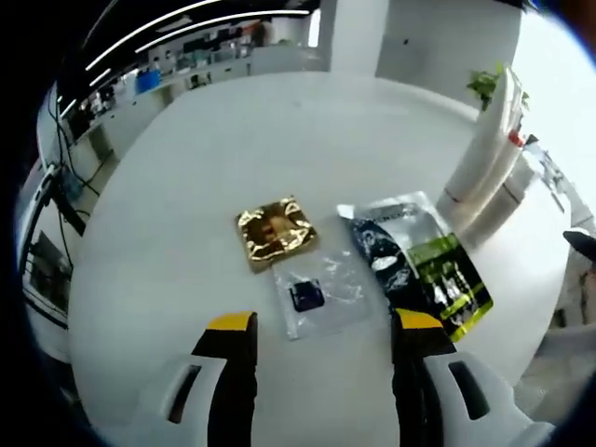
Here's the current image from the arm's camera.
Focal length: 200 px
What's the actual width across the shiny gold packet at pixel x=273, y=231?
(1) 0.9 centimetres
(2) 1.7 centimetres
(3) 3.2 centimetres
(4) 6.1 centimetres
4
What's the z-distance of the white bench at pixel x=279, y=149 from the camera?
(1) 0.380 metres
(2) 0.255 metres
2
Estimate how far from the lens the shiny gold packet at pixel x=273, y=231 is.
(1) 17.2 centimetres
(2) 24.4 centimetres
1
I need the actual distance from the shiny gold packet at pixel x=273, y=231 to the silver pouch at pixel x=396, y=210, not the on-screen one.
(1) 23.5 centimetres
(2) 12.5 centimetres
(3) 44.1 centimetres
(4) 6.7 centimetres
2
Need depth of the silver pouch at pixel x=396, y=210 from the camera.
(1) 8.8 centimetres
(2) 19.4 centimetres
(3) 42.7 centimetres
2
